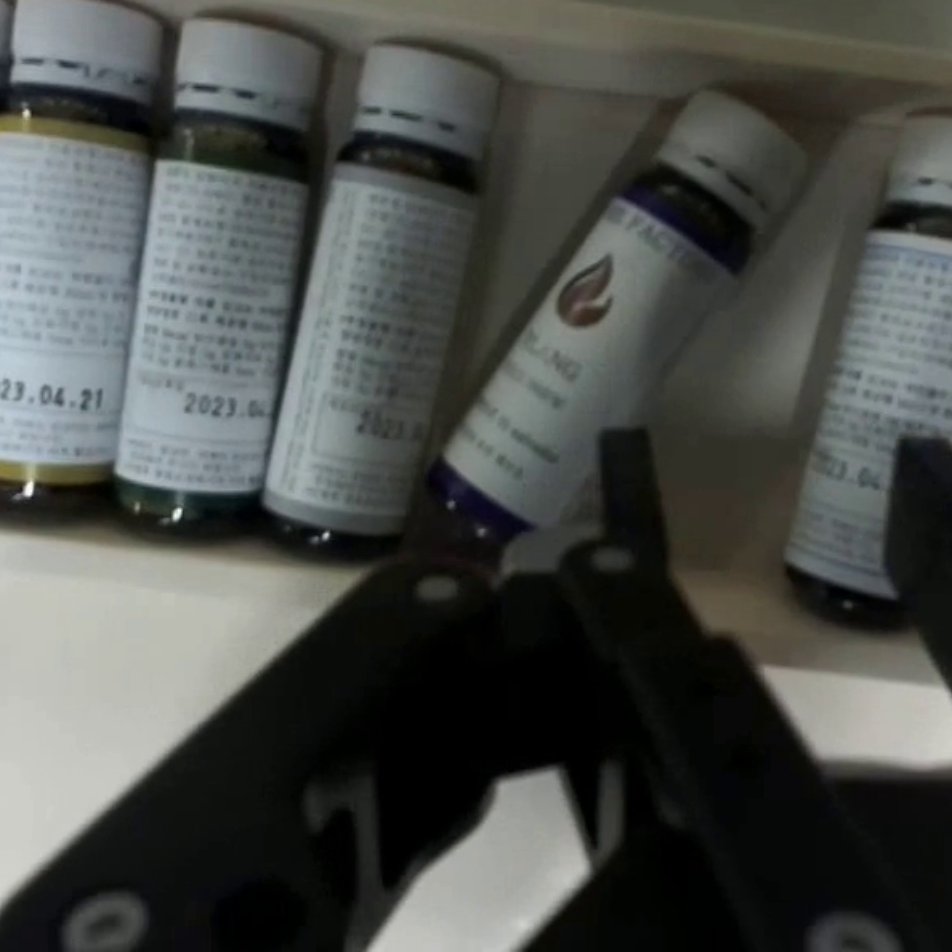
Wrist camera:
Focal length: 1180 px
Length of the purple-banded bottle located at (592, 342) (longest side)?
about 0.078 m
Could you estimate how far the purple-banded bottle located at (592, 342) is from the camera?
about 0.178 m
What gripper opening do I need for the purple-banded bottle located at (592, 342)?
about 0.023 m
Can you measure the separate bottle located at (911, 342) to the purple-banded bottle located at (592, 342)?
about 0.048 m
